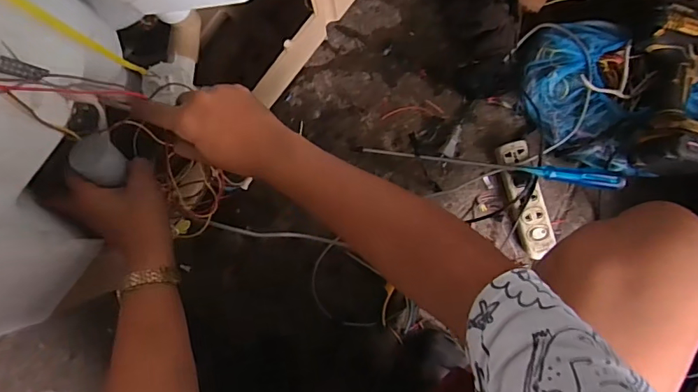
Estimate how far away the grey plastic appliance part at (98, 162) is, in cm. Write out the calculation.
Endpoints: (68, 159), (127, 159)
True size ~ 5.5 cm
Size in pixels = 127 - 68 = 59 px
Focal length ~ 460 px
Depth = focal length * true size / size in pixels = 460 * 5.5 / 59 = 42.9 cm
